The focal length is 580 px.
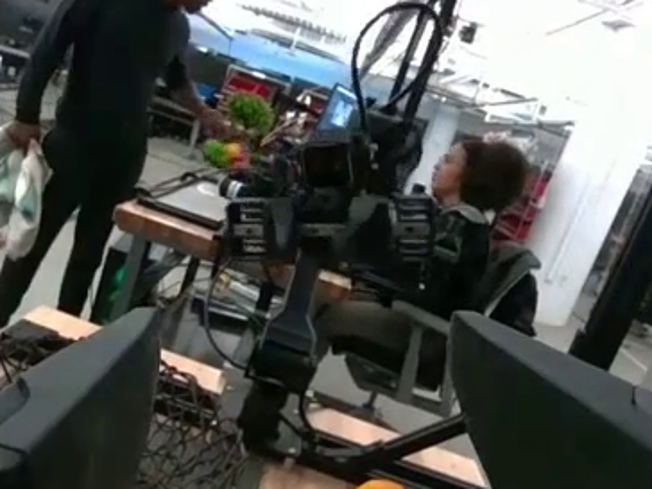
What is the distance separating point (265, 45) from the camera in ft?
17.991

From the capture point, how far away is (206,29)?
5.479 m

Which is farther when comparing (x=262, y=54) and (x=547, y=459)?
(x=262, y=54)

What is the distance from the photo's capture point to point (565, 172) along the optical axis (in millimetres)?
5479

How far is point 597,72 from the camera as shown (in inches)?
208.50

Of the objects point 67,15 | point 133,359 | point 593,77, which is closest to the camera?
point 133,359

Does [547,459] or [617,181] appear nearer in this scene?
[547,459]

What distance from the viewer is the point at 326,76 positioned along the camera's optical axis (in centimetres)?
550.3

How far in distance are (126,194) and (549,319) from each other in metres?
4.632

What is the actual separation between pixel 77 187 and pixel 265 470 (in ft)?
4.880

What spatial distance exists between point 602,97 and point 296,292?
17.537 ft

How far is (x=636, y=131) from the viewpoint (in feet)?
17.202

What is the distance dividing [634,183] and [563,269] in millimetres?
943

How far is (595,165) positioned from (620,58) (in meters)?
0.932

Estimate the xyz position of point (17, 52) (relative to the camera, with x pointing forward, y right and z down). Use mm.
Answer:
(5186, -2937, -1826)

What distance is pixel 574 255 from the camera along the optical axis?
5.501m

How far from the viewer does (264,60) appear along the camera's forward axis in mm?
5513

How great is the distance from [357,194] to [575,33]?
550.8 centimetres

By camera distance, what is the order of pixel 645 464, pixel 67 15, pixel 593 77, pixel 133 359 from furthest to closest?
pixel 593 77 → pixel 67 15 → pixel 133 359 → pixel 645 464

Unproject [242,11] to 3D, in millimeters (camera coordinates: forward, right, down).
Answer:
(5424, -798, -2215)

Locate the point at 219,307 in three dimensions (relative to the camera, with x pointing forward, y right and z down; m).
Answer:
(2.909, -0.545, 0.317)

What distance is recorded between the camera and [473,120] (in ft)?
18.214

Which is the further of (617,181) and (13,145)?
(617,181)
